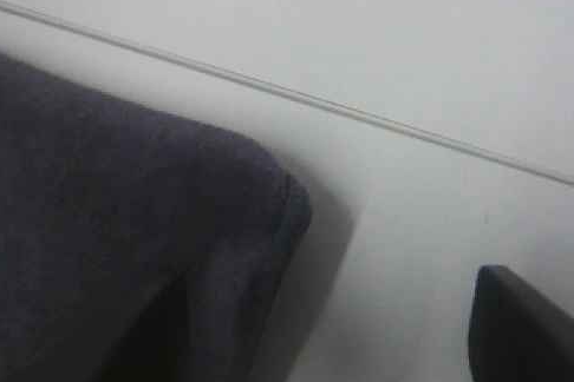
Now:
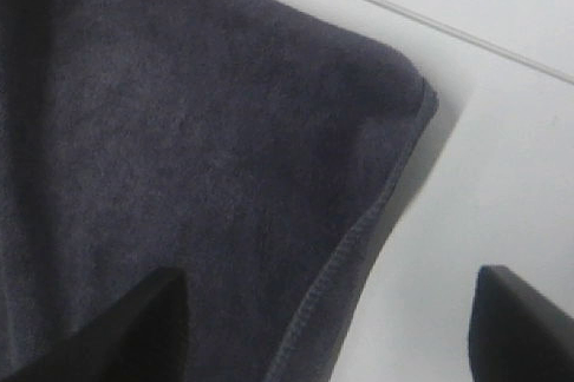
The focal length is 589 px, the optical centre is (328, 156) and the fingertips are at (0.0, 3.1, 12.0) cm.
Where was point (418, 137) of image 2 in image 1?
[285, 267]
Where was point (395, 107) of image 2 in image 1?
[252, 223]
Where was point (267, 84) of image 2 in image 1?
[73, 207]
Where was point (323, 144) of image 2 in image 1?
[158, 289]
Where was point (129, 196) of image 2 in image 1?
out of view
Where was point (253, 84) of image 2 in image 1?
[54, 209]
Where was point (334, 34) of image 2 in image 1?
[164, 127]
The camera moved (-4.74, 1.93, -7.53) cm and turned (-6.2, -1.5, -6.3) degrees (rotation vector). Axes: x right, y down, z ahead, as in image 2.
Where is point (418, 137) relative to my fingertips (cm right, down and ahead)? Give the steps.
In image 1: (285, 267)
Lens distortion: small
With the camera's turn undone = (285, 267) rotated by (6.2, 1.5, 6.3) degrees = (293, 198)
Parallax in x = 293 - 418 = -125 px
Pixels from centre = 293 - 328 = -35 px
Depth = (focal length * move right - pixels from centre * move ahead) / parallax = (589 * (-4.74) - (-35) * (-7.53)) / (-125) = (-2791.86 - 263.55) / (-125) = -3055.41 / (-125) = 24.4 cm
Right of the camera = (x - centre x) * depth / focal length = (418 - 328) * 24.4 / 589 = 3.7 cm
Down from the camera = (y - centre y) * depth / focal length = (137 - 156) * 24.4 / 589 = -0.8 cm
From the fingertips = (right, down, depth) - fingertips = (3.7, -0.8, 24.4) - (0.0, 3.1, 12.0) = (3.7, -3.9, 12.4) cm
Between the fingers? no
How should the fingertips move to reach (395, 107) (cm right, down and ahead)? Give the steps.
In image 1: (252, 223)
Lens distortion: small
With the camera's turn undone = (252, 223) rotated by (6.2, 1.5, 6.3) degrees = (265, 151)
Parallax in x = 265 - 395 = -130 px
Pixels from centre = 265 - 328 = -63 px
Depth = (focal length * move right - pixels from centre * move ahead) / parallax = (589 * (-4.74) - (-63) * (-7.53)) / (-130) = (-2791.86 - 474.39) / (-130) = -3266.25 / (-130) = 25.1 cm
Right of the camera = (x - centre x) * depth / focal length = (395 - 328) * 25.1 / 589 = 2.9 cm
Down from the camera = (y - centre y) * depth / focal length = (107 - 156) * 25.1 / 589 = -2.1 cm
From the fingertips = (right, down, depth) - fingertips = (2.9, -2.1, 25.1) - (0.0, 3.1, 12.0) = (2.9, -5.2, 13.1) cm
Between the fingers? no
